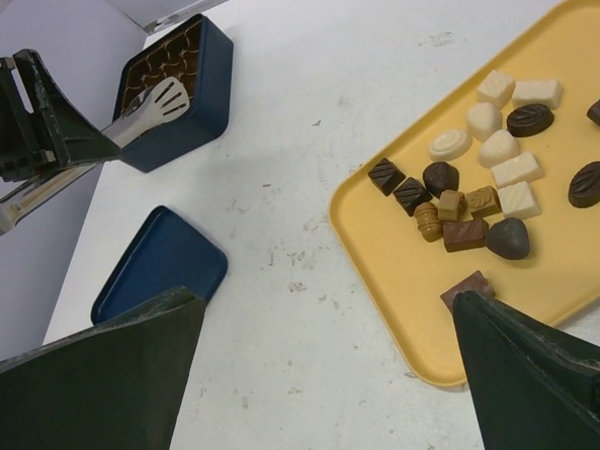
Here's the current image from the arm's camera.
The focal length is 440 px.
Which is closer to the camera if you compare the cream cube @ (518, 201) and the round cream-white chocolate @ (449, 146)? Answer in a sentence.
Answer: Between the round cream-white chocolate @ (449, 146) and the cream cube @ (518, 201), the nearer to the camera turns out to be the cream cube.
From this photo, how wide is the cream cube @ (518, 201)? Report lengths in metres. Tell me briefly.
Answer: The width of the cream cube @ (518, 201) is 0.024 metres.
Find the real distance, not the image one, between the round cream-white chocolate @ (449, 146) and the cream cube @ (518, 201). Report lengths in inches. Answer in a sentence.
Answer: The segment joining the round cream-white chocolate @ (449, 146) and the cream cube @ (518, 201) has a length of 3.3 inches.
